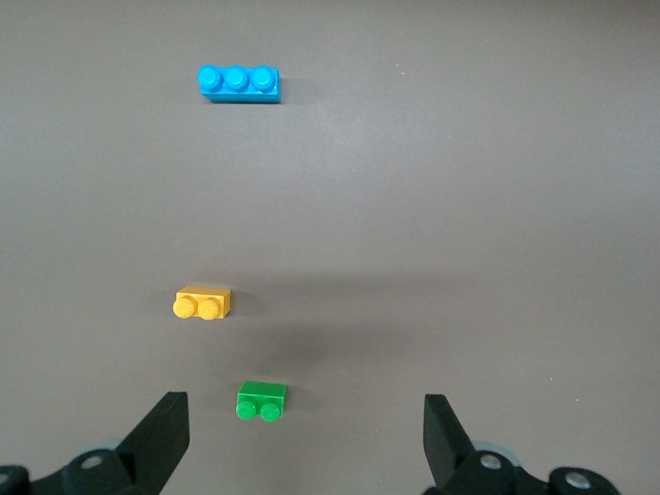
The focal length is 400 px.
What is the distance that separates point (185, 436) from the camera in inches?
7.14

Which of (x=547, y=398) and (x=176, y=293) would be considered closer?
(x=176, y=293)

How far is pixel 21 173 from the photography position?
52.9 cm

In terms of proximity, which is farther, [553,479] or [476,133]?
[476,133]

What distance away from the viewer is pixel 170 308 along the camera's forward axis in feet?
1.836

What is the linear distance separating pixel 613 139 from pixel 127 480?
0.650 metres

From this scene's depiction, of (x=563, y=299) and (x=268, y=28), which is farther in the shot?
(x=563, y=299)

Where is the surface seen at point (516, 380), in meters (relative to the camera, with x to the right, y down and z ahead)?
(0.269, 0.188, 0.583)

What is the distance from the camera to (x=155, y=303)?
55.8 centimetres

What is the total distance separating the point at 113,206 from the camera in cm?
53.8

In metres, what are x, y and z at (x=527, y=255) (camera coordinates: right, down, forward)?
(0.272, 0.005, 0.557)

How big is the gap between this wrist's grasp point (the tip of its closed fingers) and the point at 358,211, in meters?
0.401

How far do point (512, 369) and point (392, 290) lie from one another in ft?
0.705

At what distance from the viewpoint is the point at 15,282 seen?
54.9cm

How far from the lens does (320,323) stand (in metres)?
0.566

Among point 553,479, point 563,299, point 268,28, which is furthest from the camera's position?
point 563,299

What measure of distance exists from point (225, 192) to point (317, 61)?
210mm

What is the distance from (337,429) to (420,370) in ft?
0.494

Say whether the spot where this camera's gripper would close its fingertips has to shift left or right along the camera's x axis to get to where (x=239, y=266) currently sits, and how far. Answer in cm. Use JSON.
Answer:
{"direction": "left", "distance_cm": 11.9}

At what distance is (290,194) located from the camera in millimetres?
540

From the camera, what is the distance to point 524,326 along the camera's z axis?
57.2 centimetres

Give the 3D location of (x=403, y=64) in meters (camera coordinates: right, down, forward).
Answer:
(0.092, -0.245, 0.519)

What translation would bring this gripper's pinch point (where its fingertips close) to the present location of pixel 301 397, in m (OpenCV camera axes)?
(-0.036, 0.150, 0.417)

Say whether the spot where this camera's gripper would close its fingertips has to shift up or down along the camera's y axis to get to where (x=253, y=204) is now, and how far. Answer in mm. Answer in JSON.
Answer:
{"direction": "up", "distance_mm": 126}

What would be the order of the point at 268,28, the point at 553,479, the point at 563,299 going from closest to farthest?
the point at 553,479 < the point at 268,28 < the point at 563,299

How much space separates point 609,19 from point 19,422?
38.88 inches

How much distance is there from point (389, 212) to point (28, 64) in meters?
0.506
